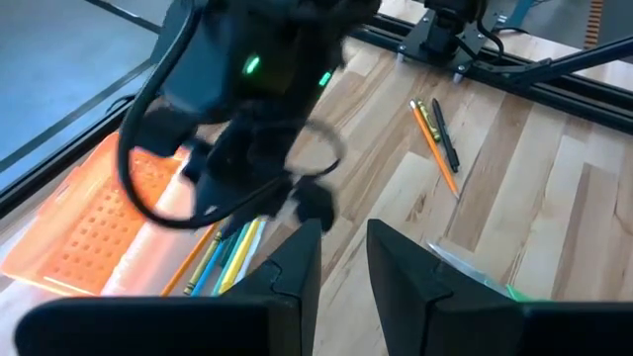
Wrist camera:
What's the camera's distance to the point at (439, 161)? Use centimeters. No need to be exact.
46 cm
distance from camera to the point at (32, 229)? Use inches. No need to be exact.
16 in
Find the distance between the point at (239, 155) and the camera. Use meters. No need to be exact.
0.24 m
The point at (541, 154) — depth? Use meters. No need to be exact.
0.46 m
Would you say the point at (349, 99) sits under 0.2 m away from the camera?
no
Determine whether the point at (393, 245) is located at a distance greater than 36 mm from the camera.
yes
